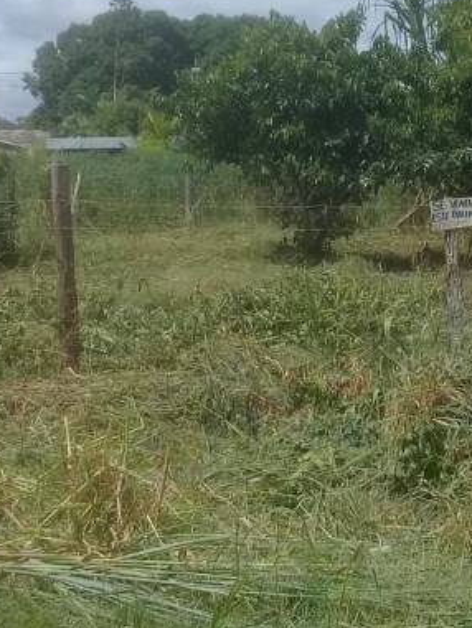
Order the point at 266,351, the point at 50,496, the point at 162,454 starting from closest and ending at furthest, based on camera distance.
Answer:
the point at 50,496 → the point at 162,454 → the point at 266,351

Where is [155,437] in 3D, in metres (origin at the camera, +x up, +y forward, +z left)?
(-0.70, 6.69, 0.45)

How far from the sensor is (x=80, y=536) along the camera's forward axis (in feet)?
15.8

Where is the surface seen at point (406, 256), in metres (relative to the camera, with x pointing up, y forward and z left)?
(0.78, 15.61, -2.31)

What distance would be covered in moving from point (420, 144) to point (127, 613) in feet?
39.3

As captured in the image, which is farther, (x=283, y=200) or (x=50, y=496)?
(x=283, y=200)

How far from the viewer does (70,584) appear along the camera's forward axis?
14.4ft

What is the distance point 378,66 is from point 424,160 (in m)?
1.57

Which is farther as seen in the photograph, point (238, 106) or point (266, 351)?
point (238, 106)

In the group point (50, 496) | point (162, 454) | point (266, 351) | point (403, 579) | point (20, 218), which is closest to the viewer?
point (403, 579)

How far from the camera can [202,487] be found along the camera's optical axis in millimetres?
5831

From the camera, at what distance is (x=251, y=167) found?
1610 centimetres

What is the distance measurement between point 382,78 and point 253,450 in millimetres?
10188

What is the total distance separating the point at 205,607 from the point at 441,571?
96cm

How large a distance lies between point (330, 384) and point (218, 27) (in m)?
56.3

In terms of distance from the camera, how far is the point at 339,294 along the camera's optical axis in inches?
387

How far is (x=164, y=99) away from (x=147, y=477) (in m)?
12.0

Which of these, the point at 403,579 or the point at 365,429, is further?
the point at 365,429

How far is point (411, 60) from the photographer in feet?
52.3

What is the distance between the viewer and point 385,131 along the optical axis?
15.4 metres

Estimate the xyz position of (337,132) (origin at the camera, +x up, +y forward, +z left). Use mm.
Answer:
(2440, 15530, -1363)

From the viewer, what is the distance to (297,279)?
1044cm

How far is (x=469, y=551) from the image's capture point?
497cm
